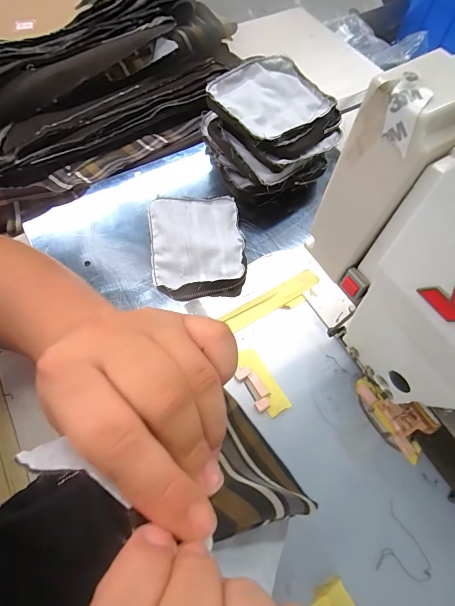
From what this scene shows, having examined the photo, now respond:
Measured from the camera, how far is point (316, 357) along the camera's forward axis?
1.124ft

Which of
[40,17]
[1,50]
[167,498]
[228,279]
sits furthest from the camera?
[40,17]

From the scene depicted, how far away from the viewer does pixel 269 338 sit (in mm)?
352

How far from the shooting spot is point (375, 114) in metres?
0.147

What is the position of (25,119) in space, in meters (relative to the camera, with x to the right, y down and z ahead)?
(-0.294, -0.268, 0.468)

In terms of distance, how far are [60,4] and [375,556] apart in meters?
1.200

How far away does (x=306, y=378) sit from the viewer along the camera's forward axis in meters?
0.332

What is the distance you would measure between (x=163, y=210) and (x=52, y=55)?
0.296 metres

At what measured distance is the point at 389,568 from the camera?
25.9 centimetres

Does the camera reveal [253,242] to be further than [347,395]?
Yes

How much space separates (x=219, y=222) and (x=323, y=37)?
1.776ft

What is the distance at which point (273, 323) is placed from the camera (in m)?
0.359

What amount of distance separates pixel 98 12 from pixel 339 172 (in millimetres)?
559

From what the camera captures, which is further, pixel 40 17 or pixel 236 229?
pixel 40 17

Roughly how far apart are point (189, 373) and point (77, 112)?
1.658ft

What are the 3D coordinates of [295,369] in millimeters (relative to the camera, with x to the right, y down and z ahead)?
(73, 71, 337)

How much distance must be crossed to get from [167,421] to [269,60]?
0.467 m

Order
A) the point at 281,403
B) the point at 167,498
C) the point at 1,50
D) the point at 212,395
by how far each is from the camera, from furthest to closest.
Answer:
the point at 1,50
the point at 281,403
the point at 212,395
the point at 167,498

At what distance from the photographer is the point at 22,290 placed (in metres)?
0.245

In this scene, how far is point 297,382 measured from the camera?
33.1cm

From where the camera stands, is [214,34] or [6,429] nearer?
[6,429]

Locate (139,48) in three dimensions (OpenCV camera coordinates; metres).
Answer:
(-0.130, -0.375, 0.473)

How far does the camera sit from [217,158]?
0.422 meters
